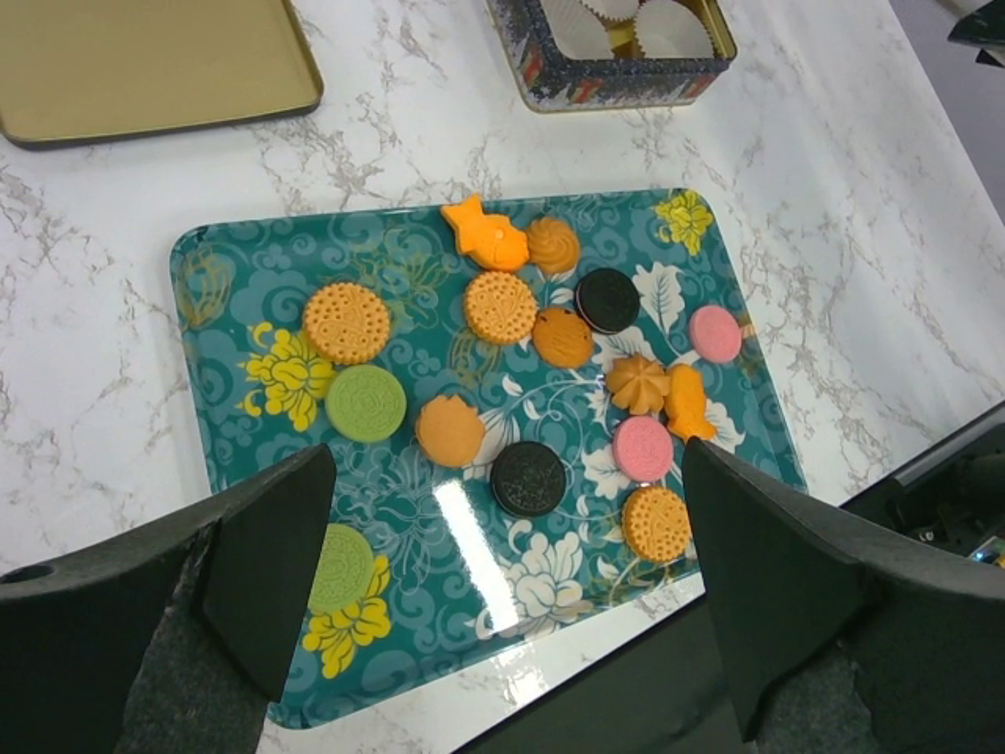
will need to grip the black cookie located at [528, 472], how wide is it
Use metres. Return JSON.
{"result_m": 0.05}
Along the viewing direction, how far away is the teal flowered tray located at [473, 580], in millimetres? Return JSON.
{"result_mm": 350}
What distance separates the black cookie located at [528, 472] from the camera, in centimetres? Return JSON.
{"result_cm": 36}
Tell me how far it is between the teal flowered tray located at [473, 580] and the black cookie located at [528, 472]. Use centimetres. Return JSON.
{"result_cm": 7}
